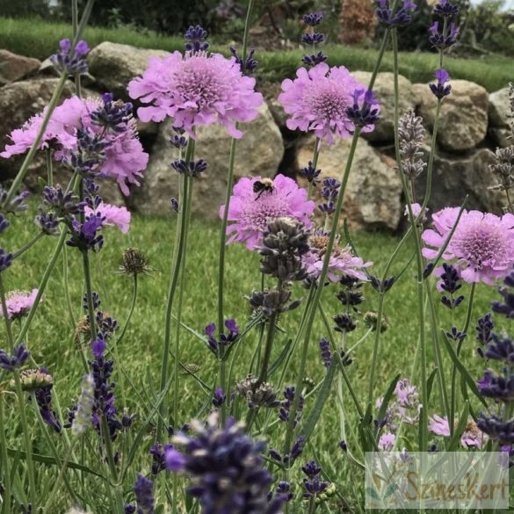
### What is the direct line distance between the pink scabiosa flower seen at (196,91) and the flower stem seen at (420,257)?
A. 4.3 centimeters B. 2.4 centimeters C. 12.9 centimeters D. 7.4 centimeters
C.

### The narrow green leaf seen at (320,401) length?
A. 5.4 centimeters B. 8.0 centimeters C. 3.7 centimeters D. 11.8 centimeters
C.

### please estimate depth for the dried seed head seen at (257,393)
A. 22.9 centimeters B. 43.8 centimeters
B.

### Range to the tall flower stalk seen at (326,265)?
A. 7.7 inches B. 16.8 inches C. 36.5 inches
B.

